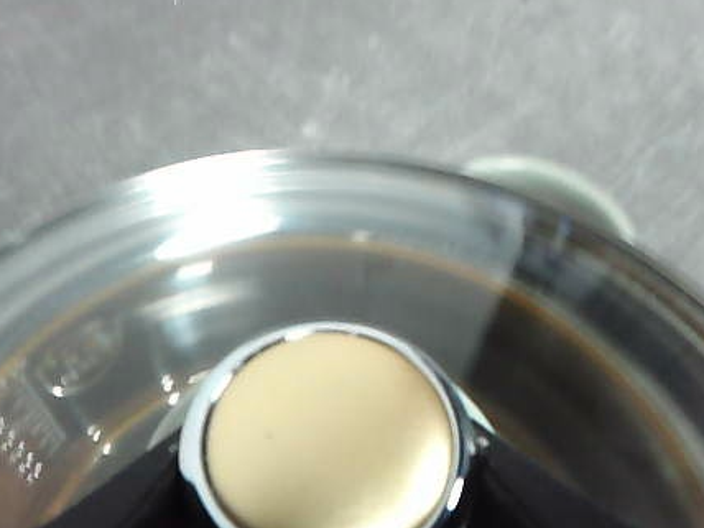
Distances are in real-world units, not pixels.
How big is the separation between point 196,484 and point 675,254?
0.353 metres

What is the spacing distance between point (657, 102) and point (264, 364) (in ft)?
1.359

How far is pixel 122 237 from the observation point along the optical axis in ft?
0.702

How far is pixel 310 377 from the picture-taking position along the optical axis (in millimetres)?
108

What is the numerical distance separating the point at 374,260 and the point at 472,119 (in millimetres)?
234

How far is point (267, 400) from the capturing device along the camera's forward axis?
0.106 m

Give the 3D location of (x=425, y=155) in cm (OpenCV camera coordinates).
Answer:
(4.1, -6.1, 42.4)

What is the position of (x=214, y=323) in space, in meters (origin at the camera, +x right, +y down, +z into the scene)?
(-0.042, 0.018, 0.227)

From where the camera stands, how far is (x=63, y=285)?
207 millimetres

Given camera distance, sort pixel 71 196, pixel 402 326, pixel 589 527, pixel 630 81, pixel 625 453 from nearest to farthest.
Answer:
1. pixel 589 527
2. pixel 625 453
3. pixel 402 326
4. pixel 71 196
5. pixel 630 81

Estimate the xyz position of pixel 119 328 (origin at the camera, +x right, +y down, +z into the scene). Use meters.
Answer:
(-0.068, 0.019, 0.217)

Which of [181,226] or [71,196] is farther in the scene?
[71,196]

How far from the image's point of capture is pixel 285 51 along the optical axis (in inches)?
18.36

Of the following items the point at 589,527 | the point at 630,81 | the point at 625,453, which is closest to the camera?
the point at 589,527

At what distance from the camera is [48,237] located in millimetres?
208

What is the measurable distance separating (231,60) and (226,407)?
385 mm

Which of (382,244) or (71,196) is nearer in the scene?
(382,244)

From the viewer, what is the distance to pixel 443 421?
0.339ft

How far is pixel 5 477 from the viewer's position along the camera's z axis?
0.200 metres

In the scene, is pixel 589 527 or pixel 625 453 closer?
pixel 589 527

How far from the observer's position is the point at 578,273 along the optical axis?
21.8 cm

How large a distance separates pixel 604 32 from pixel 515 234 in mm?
323

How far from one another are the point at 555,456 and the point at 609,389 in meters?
0.038
